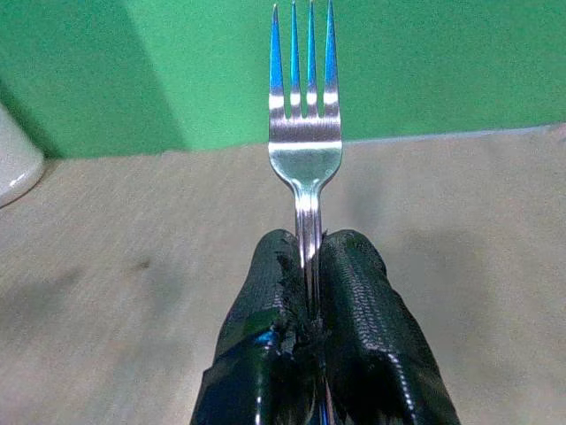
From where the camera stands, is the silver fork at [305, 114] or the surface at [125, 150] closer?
I'd say the silver fork at [305, 114].
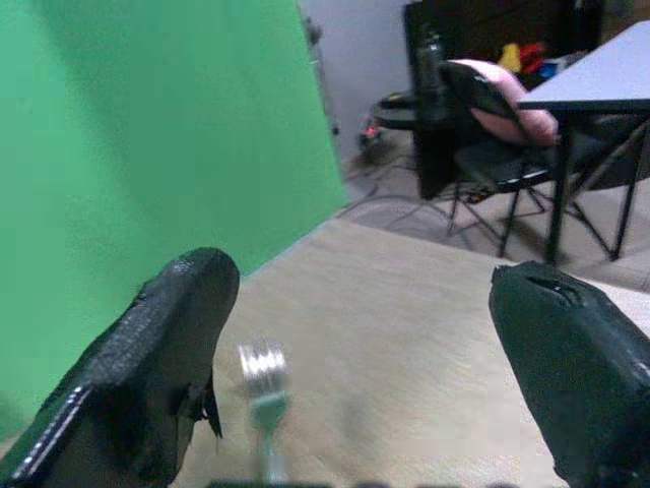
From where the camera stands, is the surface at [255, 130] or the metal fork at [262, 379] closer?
I'd say the metal fork at [262, 379].
